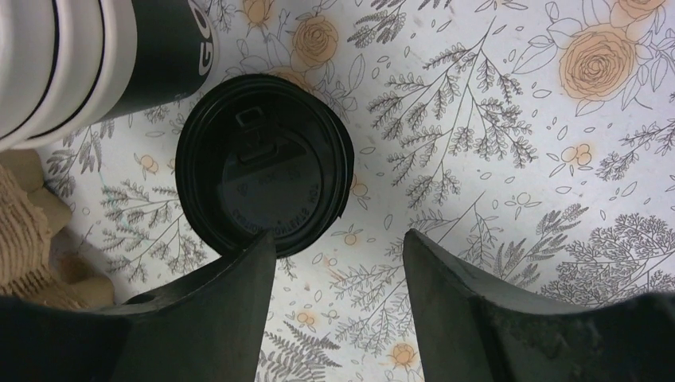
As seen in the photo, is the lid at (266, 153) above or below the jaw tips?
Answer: above
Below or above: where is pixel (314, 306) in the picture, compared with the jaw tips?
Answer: below
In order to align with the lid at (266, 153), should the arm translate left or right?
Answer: left
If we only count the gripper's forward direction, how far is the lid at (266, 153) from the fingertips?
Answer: 46 mm
